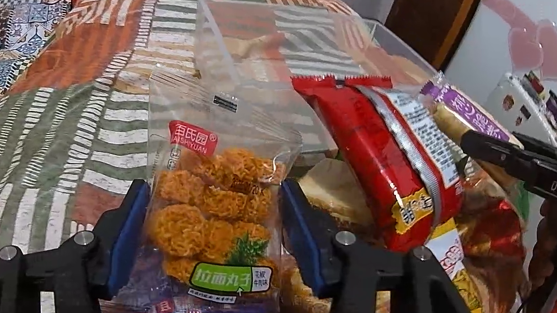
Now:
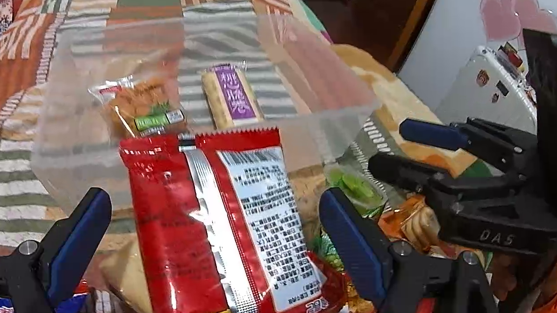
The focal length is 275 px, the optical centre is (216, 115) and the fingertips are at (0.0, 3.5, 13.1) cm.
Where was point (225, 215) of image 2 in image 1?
[399, 125]
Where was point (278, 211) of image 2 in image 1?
[425, 122]
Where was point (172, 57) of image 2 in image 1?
[274, 44]
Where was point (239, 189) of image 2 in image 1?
[399, 108]
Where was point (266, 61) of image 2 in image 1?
[350, 59]
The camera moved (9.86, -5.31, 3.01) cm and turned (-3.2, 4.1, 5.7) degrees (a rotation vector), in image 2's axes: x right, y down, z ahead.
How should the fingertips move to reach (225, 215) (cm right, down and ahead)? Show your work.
Same point in image 1: (399, 125)
Lens distortion: too large to triangulate
Depth by eye ≈ 10.6 cm
Right of the camera ≈ 0.4 cm
Down from the camera ≈ 4.1 cm
Offset = (right, down, depth) - fingertips = (0.4, 4.1, 10.6) - (0.0, 3.5, 13.1) = (0.4, 0.6, -2.5) cm
Would closing now pinch that exact spot? maybe
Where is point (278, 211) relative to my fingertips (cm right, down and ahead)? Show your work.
Same point in image 1: (425, 122)
Lens distortion: too large to triangulate
Depth by eye ≈ 11.1 cm
Right of the camera ≈ 2.7 cm
Down from the camera ≈ 4.2 cm
Offset = (right, down, depth) - fingertips = (2.7, 4.2, 11.1) - (0.0, 3.5, 13.1) = (2.7, 0.7, -2.0) cm
Would closing now pinch that exact spot? maybe
